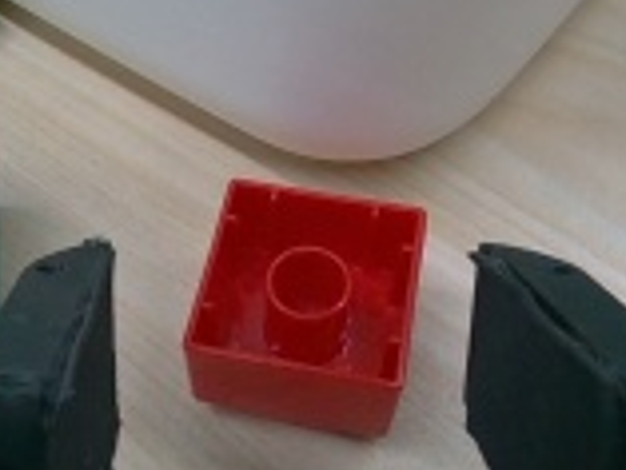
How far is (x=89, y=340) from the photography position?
0.263 feet

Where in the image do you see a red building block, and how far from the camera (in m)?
[305, 304], 0.139 m

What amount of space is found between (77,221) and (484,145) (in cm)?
8.1

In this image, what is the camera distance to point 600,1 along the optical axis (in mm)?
201

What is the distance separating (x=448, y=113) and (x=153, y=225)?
5.7 cm

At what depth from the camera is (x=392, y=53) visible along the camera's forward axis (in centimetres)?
13.6

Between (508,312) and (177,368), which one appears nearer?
(508,312)

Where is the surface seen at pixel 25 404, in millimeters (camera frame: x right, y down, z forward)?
(-23, 14, 68)

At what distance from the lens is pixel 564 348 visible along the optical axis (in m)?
0.081

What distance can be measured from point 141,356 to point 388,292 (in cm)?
4.3

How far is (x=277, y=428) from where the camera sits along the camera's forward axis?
0.141 m

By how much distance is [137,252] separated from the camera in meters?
0.158

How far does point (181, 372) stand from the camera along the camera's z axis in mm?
145

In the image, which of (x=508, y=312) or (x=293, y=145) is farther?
(x=293, y=145)

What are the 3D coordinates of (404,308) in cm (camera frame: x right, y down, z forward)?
(1.3, 1.1, 12.7)

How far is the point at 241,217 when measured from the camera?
13.9 centimetres

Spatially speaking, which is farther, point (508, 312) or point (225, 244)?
point (225, 244)
